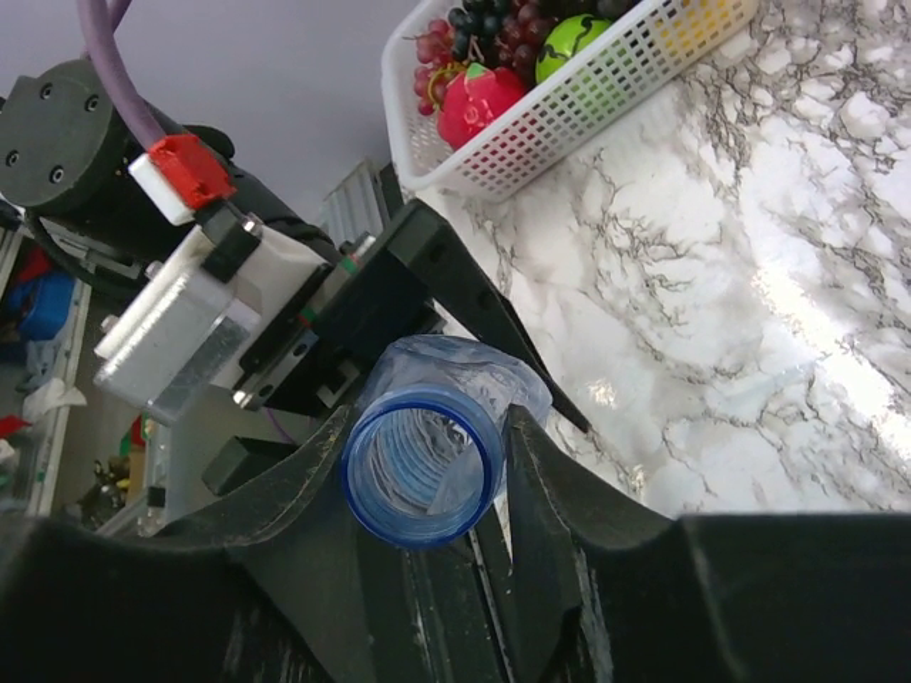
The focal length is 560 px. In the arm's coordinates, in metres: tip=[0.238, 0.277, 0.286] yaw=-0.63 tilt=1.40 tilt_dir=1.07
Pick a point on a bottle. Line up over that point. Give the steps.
Bottle: pixel (422, 458)
Going straight down, the gripper lands at: (723, 538)
Offset right in the picture ≈ 0.006 m, ignoring height (the point only appears left of the landing spot because of the viewpoint)
Offset up in the picture ≈ -0.014 m, ignoring height (the point only appears above the landing spot because of the viewpoint)
Picture right, in the arm's axes = (cos(yaw), sin(yaw)) = (cos(-0.63), sin(-0.63)) = (0.808, -0.589)
Picture up, in the arm's axes = (-sin(yaw), cos(yaw)) = (0.589, 0.808)
Move = offset right * picture right + offset up * picture up = 0.006 * (0.808, -0.589) + (-0.014) * (0.589, 0.808) = (-0.003, -0.015) m
New position = tip + move = (0.238, 0.277) + (-0.003, -0.015) = (0.235, 0.262) m
Length of the move = sqrt((-0.003)^2 + (-0.015)^2) = 0.015 m
Lined up before moving (within 0.02 m)? 0.015 < 0.02, so yes
